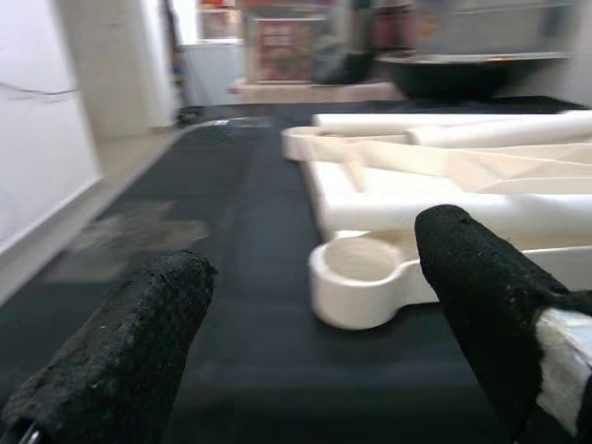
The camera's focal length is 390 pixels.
Question: Give an estimate of the distance between the surface at <566, 48> and the surface at <497, 65>. Reply in plain English.
Answer: Around 170mm, point to point.

Question: Any idea how far the surface at <300, 48> is from the surface at <541, 417>? Reply in plain English.
Answer: Best guess: 1306mm.

Question: Let me know the depth of the surface at <497, 65>. Reply in plain English.
Answer: Looks like 844mm.

Question: 130mm — is the surface at <337, 255> closer than that to the camera?
Answer: no

Question: What's the distance to the surface at <541, 417> from the camera position? Reply in plain English.
Answer: It's roughly 62mm from the lens.

